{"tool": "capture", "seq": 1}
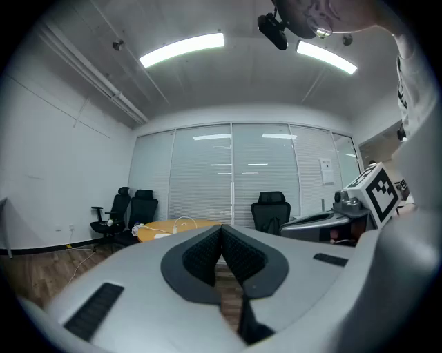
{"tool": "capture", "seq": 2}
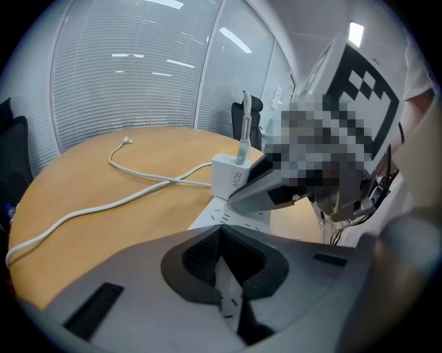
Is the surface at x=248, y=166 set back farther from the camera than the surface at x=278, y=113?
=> nope
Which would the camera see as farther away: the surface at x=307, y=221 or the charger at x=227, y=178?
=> the surface at x=307, y=221
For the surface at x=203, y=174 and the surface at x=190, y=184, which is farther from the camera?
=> the surface at x=203, y=174
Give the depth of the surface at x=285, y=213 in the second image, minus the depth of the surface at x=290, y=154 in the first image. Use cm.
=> -133 cm
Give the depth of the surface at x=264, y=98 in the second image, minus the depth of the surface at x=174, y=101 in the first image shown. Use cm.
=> -63 cm
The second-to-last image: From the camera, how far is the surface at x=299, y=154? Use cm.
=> around 149 cm
